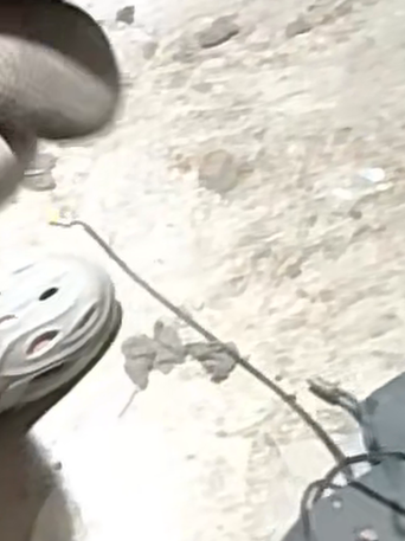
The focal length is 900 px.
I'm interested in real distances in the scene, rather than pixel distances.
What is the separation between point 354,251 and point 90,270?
28.9 cm

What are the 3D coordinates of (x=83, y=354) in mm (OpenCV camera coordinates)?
(-111, 77, 849)

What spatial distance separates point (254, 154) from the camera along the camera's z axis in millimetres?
1023

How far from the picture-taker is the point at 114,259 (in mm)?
936

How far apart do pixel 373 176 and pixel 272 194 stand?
4.69 inches

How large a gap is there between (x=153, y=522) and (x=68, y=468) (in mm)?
91

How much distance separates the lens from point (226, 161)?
3.323ft

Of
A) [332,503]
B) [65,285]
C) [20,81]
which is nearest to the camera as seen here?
[20,81]

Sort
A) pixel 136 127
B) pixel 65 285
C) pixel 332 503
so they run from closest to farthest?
pixel 332 503 → pixel 65 285 → pixel 136 127

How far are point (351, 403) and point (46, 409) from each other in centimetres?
28.6

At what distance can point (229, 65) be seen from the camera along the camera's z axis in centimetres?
108.2

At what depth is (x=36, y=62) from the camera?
16.4 centimetres

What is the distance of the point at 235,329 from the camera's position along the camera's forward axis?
91.4cm

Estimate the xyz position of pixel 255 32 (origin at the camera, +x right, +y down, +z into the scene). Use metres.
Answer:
(0.066, -0.297, 1.110)

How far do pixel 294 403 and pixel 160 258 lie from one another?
19.8 centimetres

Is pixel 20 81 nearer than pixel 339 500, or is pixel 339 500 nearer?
pixel 20 81

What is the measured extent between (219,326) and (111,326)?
0.111 meters

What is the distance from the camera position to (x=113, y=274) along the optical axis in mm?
926

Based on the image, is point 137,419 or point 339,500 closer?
point 339,500

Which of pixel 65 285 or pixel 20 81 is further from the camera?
pixel 65 285

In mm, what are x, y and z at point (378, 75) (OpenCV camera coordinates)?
(213, -237, 1092)

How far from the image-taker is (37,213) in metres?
0.954

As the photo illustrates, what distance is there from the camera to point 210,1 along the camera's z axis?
1119 millimetres
